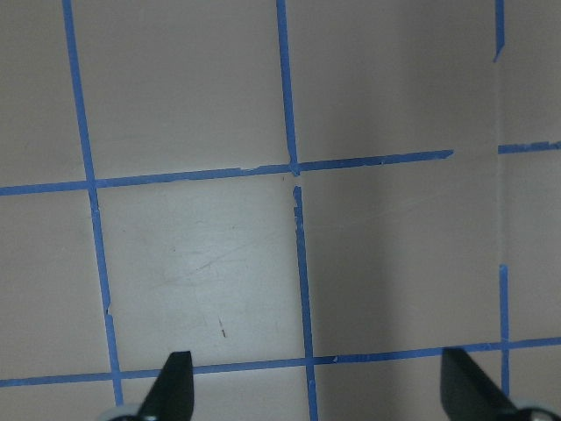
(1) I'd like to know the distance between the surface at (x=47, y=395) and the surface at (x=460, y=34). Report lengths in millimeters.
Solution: The surface at (x=460, y=34) lies at a distance from the surface at (x=47, y=395) of about 653 millimeters.
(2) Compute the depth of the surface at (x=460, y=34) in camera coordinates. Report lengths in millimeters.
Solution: The surface at (x=460, y=34) appears at a camera distance of 453 millimeters.
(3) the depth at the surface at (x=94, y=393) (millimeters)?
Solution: The surface at (x=94, y=393) appears at a camera distance of 504 millimeters.
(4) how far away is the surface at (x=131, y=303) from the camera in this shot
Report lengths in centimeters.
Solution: In camera coordinates, the surface at (x=131, y=303) has a depth of 49.1 centimeters.
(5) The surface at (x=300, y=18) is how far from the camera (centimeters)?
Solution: Relative to the camera, the surface at (x=300, y=18) sits at a depth of 45.2 centimeters.
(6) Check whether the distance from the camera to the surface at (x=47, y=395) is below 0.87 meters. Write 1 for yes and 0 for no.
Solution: 1
